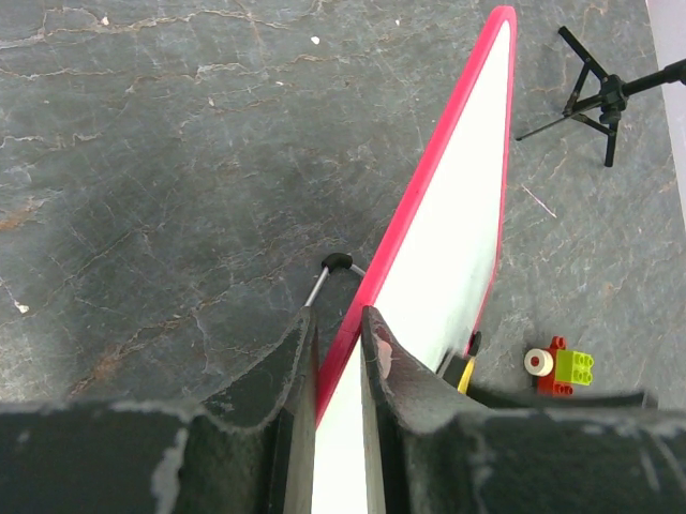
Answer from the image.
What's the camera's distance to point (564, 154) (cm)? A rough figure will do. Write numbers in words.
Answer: Fifty-six centimetres
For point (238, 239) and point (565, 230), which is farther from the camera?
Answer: Point (565, 230)
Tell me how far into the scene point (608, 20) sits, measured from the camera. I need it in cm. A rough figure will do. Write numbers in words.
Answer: Sixty-five centimetres
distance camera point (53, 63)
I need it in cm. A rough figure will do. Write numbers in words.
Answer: Twenty-eight centimetres
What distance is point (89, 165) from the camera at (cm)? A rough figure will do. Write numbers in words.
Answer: Twenty-nine centimetres
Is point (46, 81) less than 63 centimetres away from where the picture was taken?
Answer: Yep
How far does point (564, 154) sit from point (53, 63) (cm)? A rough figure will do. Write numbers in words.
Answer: Fifty-three centimetres
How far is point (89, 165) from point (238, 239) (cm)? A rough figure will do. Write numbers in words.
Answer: Ten centimetres
